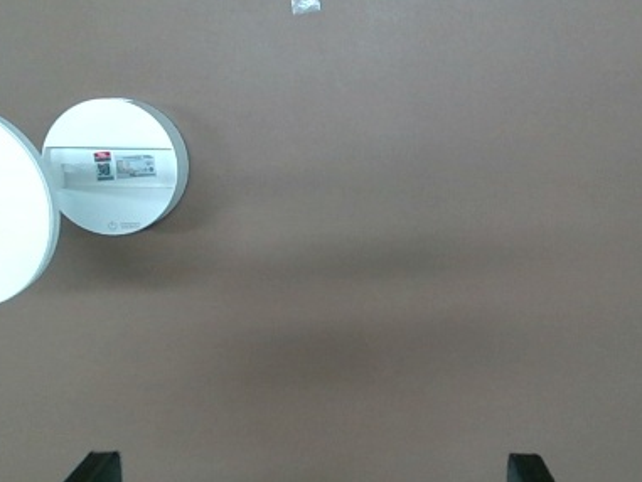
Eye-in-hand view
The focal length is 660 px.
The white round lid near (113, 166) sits 565mm from the camera.
